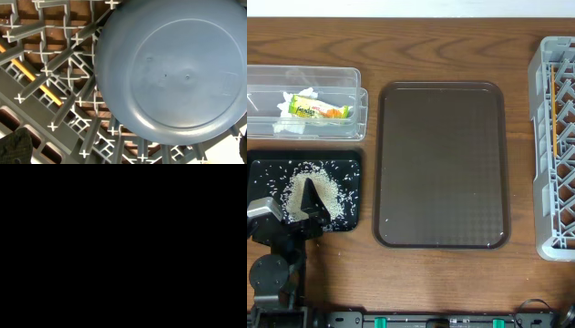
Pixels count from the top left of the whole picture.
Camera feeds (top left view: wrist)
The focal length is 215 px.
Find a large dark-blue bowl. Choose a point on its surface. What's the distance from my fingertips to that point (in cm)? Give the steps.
Where the fingertips would meet: at (132, 146), depth ≈ 9.5 cm
Large dark-blue bowl: at (179, 62), depth ≈ 21.4 cm
Ahead = object depth − fingertip depth = 21.4 − 9.5 = 11.9 cm
Right of the fingertips ≈ 4.7 cm
Down from the fingertips ≈ -4.0 cm
Distance = √(ahead² + right² + down²) = √(11.9² + 4.7² + (-4.0)²) = 13.4 cm
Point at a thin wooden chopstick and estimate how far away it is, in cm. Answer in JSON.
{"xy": [3, 48], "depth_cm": 31.1}
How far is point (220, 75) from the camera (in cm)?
21.7
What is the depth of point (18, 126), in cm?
28.8
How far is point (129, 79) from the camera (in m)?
0.220
